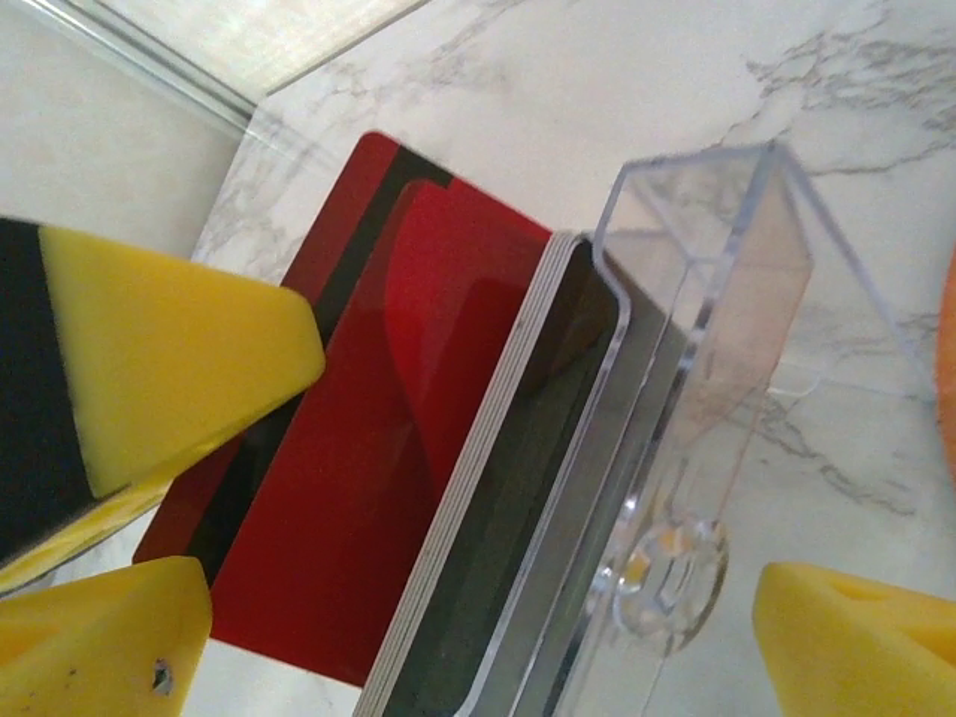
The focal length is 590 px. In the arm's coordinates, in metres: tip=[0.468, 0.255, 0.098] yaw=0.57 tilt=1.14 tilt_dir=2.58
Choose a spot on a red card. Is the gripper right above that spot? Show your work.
Red card: at (374, 448)
Spot straight below the gripper: (481, 590)
Error right in the picture ≈ -0.009 m
Error up in the picture ≈ 0.021 m
Picture right, in the arm's axes = (cos(yaw), sin(yaw)) = (cos(0.57), sin(0.57)) = (0.842, 0.540)
Picture up, in the arm's axes = (-sin(yaw), cos(yaw)) = (-0.540, 0.842)
Move = error right * picture right + error up * picture up = -0.009 * (0.842, 0.540) + 0.021 * (-0.540, 0.842) = (-0.019, 0.013) m
Goal = tip + move = (0.468, 0.255) + (-0.019, 0.013) = (0.449, 0.268) m
Length of the move = sqrt((-0.019)^2 + 0.013^2) = 0.023 m
Lined up (within 0.02 m)? 0.023 >= 0.02, so no
